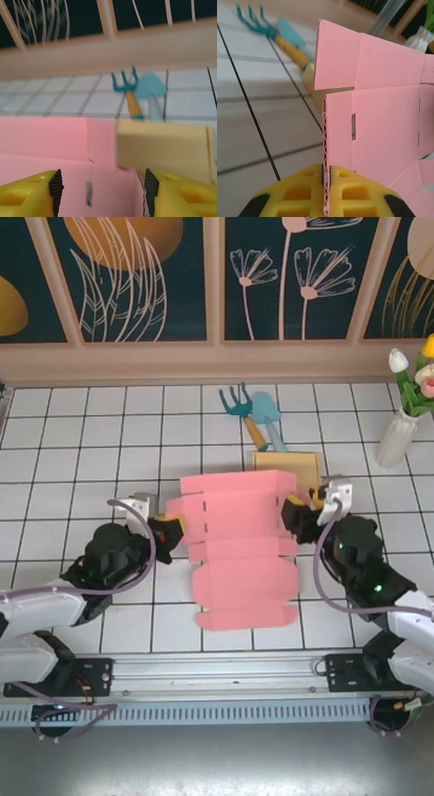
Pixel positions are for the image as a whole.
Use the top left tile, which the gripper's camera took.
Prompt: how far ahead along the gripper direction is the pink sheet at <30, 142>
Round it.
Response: about 8 centimeters

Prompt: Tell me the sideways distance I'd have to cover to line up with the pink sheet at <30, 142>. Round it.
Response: left by 7 centimeters

